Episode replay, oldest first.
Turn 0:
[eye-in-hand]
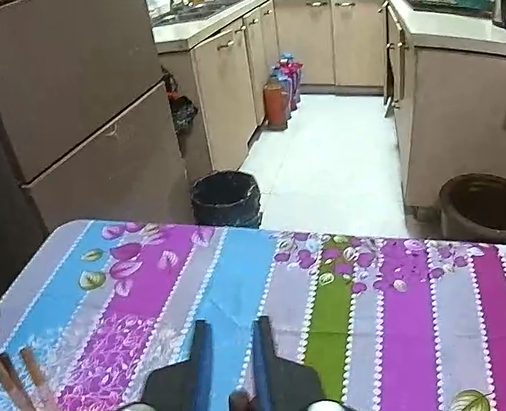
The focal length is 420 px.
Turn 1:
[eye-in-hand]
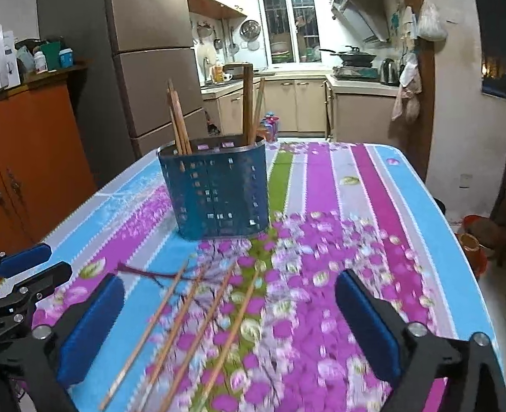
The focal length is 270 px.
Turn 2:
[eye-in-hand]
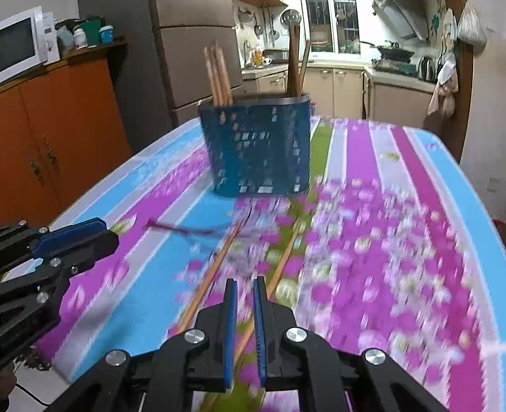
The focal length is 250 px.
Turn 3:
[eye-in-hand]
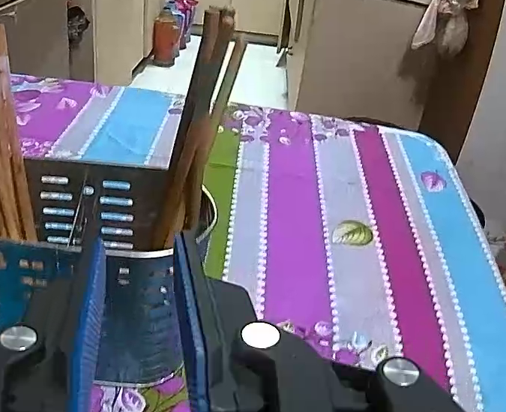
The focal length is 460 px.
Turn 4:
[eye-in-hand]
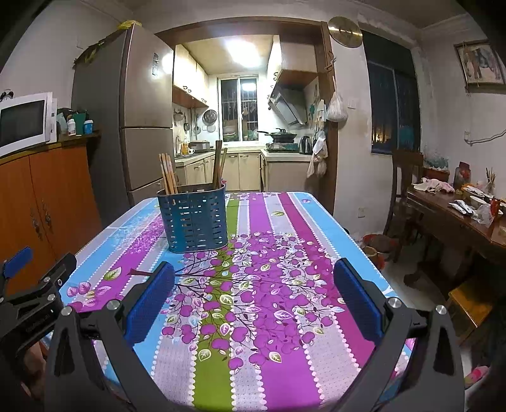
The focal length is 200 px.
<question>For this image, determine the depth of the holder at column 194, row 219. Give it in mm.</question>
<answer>403 mm</answer>
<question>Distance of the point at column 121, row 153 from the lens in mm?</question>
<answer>844 mm</answer>
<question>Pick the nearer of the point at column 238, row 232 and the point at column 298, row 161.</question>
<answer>the point at column 238, row 232</answer>
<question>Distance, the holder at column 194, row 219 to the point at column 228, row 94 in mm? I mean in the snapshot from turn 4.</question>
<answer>3713 mm</answer>
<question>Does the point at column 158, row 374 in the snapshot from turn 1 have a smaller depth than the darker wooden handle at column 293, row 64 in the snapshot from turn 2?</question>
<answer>yes</answer>
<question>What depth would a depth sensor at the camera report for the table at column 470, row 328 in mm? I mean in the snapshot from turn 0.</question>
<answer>407 mm</answer>
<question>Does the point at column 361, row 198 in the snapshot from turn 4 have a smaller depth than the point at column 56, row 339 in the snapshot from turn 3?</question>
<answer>no</answer>
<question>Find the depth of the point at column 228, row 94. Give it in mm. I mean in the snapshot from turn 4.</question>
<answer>3316 mm</answer>
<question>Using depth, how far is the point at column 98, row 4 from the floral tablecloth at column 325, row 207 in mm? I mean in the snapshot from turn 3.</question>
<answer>1485 mm</answer>
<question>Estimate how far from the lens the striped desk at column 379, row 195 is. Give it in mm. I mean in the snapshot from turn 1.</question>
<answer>470 mm</answer>
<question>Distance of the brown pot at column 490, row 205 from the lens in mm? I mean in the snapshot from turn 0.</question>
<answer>1396 mm</answer>
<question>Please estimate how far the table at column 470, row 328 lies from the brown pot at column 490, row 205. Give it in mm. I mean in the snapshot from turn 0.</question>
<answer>1191 mm</answer>
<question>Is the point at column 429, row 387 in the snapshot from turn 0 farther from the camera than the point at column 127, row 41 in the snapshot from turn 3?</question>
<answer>no</answer>
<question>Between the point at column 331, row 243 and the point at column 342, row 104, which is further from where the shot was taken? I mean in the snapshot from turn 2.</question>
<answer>the point at column 342, row 104</answer>
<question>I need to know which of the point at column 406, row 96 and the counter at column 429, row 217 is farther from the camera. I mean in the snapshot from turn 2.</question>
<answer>the point at column 406, row 96</answer>
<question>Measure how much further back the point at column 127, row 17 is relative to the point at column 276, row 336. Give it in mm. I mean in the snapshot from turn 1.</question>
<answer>501 mm</answer>
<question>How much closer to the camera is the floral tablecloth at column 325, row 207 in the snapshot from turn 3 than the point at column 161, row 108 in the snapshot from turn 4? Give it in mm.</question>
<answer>608 mm</answer>
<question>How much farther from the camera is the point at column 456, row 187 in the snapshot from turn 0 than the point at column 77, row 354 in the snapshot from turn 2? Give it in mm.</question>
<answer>1212 mm</answer>
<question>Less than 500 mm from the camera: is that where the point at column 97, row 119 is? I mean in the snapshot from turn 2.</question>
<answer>no</answer>
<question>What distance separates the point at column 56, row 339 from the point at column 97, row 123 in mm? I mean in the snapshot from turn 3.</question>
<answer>525 mm</answer>
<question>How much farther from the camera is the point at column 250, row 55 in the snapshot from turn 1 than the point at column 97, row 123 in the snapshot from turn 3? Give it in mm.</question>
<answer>2625 mm</answer>
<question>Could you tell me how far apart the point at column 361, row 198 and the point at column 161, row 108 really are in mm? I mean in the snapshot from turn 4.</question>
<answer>1827 mm</answer>
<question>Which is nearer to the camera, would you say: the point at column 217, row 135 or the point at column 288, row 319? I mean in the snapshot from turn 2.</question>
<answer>the point at column 288, row 319</answer>
